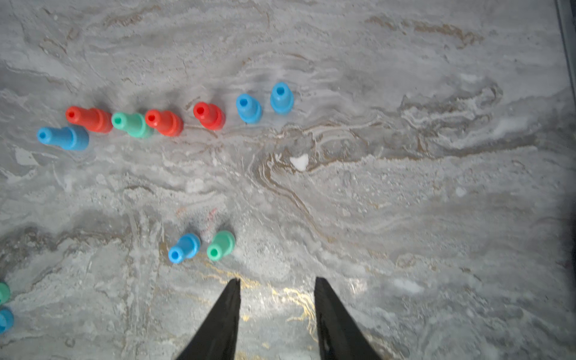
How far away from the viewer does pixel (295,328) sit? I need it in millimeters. ~241 mm
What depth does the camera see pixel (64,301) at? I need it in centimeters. ~26.3 cm
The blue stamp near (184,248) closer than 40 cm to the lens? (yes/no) yes
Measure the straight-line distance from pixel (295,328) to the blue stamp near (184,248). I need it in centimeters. ~15.7 cm
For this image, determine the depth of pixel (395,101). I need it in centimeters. ~22.4 cm
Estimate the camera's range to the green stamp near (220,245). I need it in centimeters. ~21.3 cm
